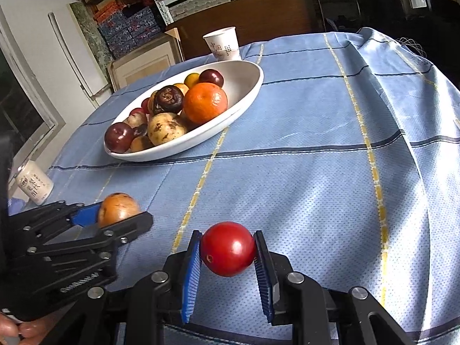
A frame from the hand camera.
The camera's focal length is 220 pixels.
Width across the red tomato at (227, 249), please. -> 2.8 centimetres
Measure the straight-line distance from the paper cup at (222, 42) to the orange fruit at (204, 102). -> 28.1 centimetres
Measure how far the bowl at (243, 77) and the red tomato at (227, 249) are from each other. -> 28.9 centimetres
